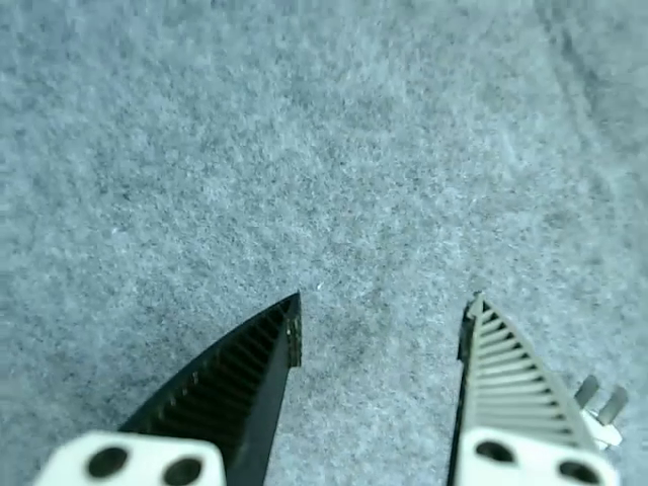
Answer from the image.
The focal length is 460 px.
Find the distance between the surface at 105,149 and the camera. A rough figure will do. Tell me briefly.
The camera is separated from the surface at 105,149 by 14 centimetres.
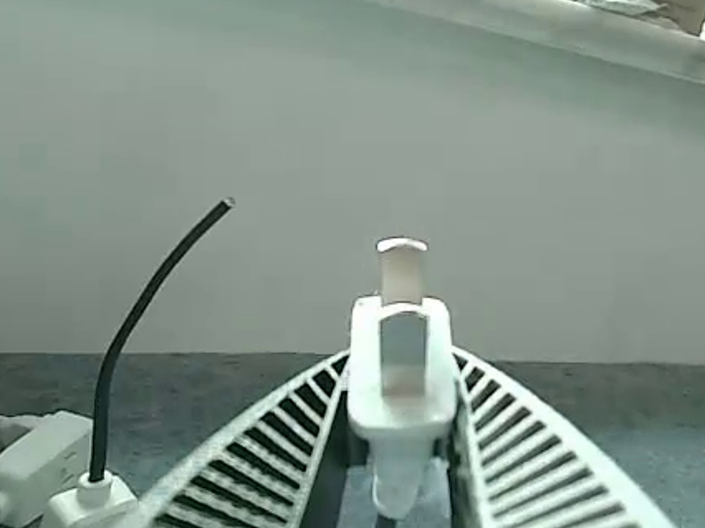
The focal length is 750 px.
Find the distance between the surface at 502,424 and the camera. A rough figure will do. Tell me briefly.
The camera is separated from the surface at 502,424 by 11 centimetres.
